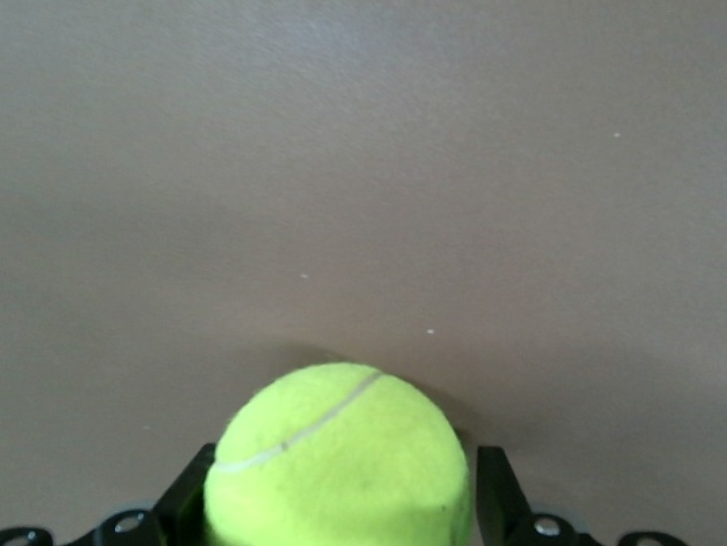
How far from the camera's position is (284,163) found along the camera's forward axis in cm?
15.9

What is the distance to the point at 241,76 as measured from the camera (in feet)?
0.522

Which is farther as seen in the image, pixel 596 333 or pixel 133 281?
pixel 133 281

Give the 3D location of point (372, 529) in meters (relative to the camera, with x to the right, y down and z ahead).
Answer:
(0.002, 0.057, 0.115)

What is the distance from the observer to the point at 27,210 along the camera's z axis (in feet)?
0.568

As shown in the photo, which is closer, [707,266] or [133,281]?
[707,266]

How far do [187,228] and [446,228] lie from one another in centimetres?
7.9

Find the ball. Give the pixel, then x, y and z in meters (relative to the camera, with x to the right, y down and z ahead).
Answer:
[343, 478], at (-0.005, 0.047, 0.120)

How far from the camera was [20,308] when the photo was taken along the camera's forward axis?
6.93 inches

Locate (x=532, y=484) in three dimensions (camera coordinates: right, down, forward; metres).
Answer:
(0.051, 0.063, 0.153)

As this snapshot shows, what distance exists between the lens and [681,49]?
0.455 feet

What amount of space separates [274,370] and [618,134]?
12.2cm

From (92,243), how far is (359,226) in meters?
0.086

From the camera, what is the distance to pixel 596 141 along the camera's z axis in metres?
0.144

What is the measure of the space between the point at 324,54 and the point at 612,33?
0.268 ft

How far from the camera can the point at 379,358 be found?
0.518ft

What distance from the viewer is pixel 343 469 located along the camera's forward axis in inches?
4.77

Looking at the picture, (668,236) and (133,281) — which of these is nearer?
(668,236)
